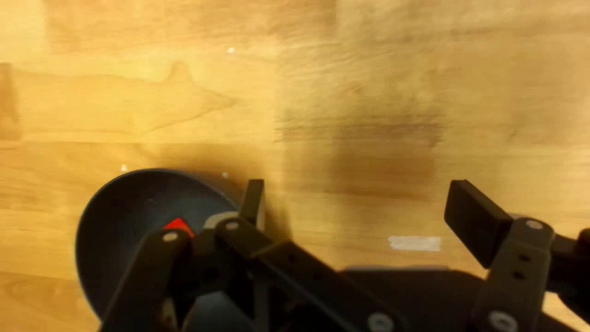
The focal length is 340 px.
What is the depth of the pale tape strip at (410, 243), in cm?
26.7
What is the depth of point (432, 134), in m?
0.254
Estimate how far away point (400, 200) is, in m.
0.269
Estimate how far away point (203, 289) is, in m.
0.116
